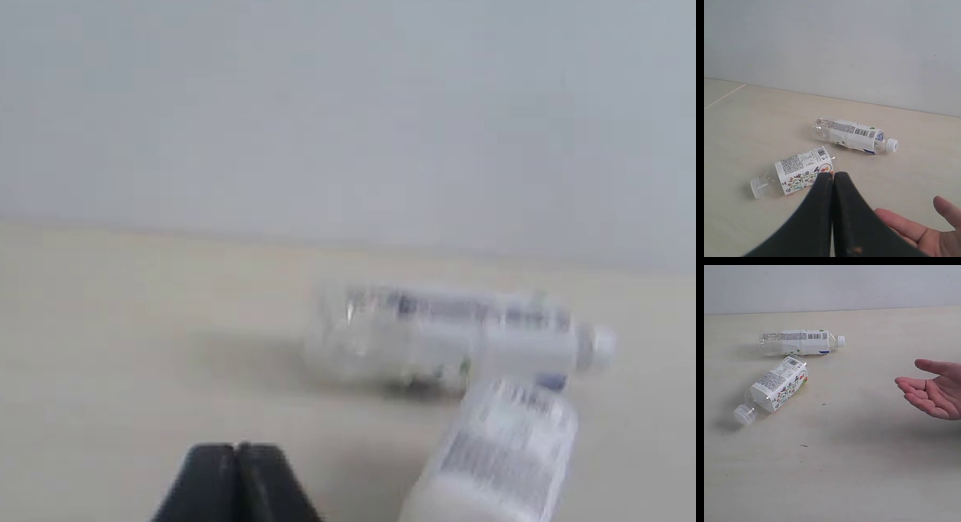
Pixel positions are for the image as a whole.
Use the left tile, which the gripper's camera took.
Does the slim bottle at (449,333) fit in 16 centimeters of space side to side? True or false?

True.

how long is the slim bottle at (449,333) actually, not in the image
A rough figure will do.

Around 21 centimeters.

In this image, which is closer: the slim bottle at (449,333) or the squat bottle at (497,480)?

The squat bottle.

